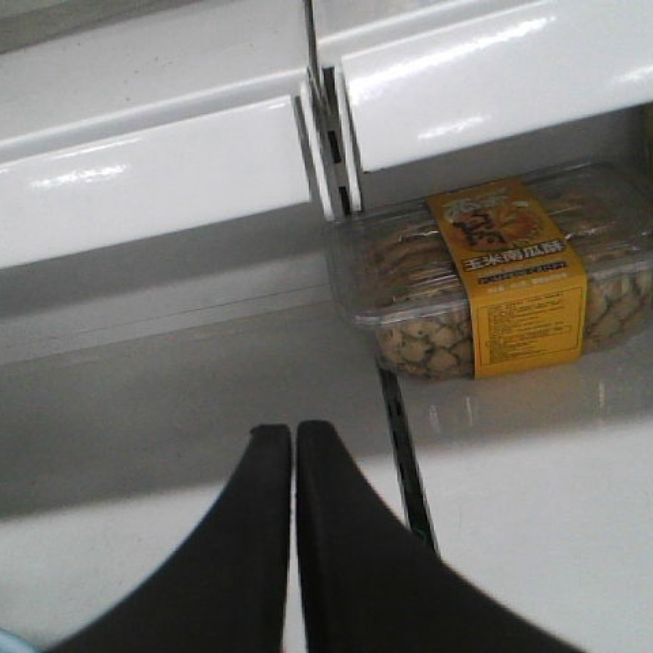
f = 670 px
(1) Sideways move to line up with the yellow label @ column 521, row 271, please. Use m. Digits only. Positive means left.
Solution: -0.151
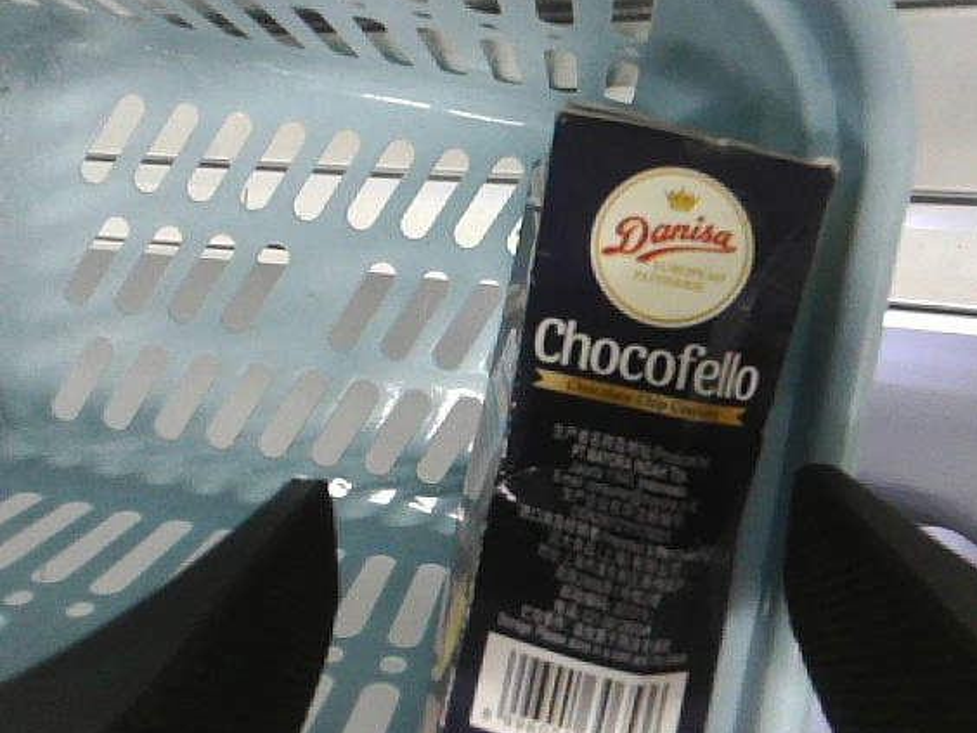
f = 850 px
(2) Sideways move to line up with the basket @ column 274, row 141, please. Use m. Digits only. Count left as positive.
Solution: 0.089
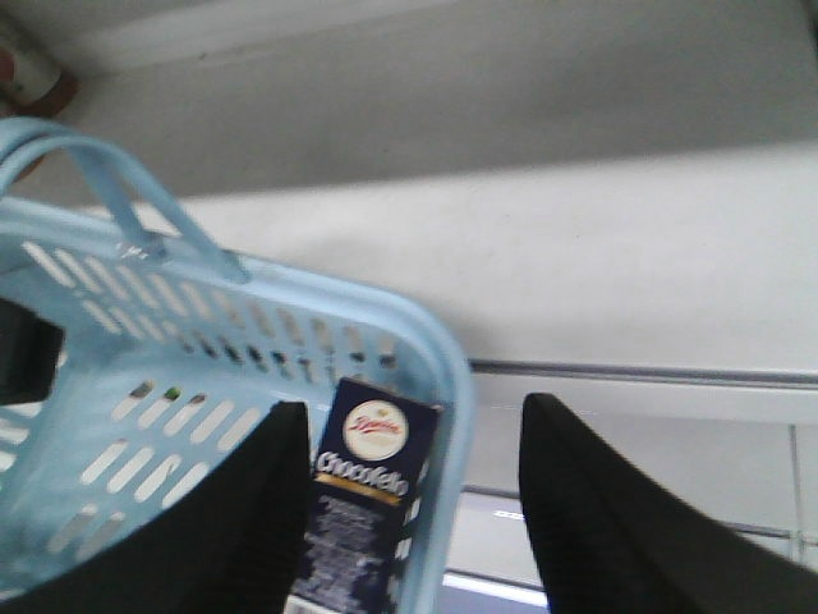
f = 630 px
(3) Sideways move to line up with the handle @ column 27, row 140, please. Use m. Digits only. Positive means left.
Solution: 0.146
